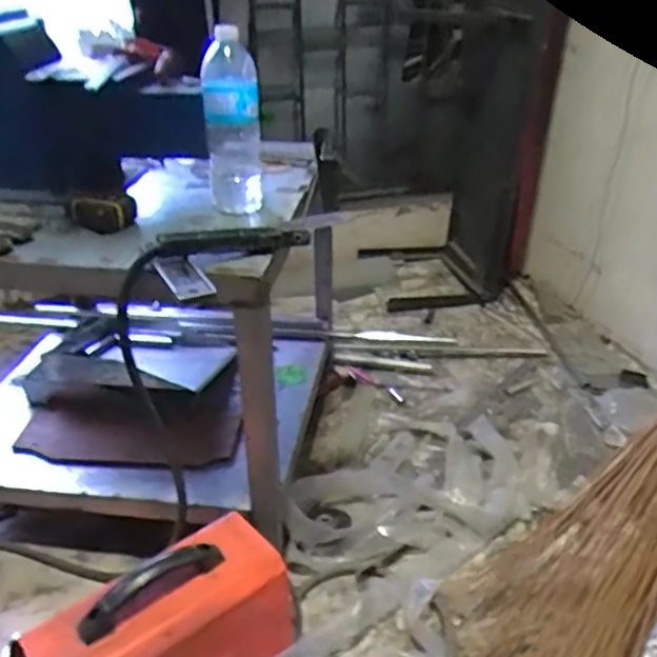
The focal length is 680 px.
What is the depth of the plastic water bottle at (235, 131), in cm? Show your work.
Edges: (223, 24), (242, 214)
Actual size ≈ 27.3 cm
Size in the image = √((242 - 223)² + (214 - 24)²) = 191 px
Depth = focal length · actual size / size in the image = 680 · 27.3 / 191 = 97.2 cm
